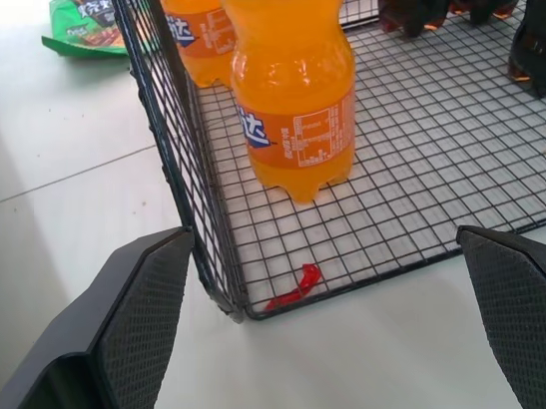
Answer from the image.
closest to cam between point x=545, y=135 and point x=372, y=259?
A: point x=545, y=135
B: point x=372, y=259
B
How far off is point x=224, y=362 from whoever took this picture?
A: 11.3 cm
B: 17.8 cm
B
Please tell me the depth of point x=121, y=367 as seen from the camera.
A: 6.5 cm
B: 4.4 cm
A
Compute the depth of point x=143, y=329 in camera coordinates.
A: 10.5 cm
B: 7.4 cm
B
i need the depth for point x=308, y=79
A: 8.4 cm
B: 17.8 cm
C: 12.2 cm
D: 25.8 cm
B
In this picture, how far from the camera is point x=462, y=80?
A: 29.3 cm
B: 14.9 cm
A
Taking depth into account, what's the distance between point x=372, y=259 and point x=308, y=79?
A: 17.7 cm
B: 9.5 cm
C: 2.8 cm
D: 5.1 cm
B
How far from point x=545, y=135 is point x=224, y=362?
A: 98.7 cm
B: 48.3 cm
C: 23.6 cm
C
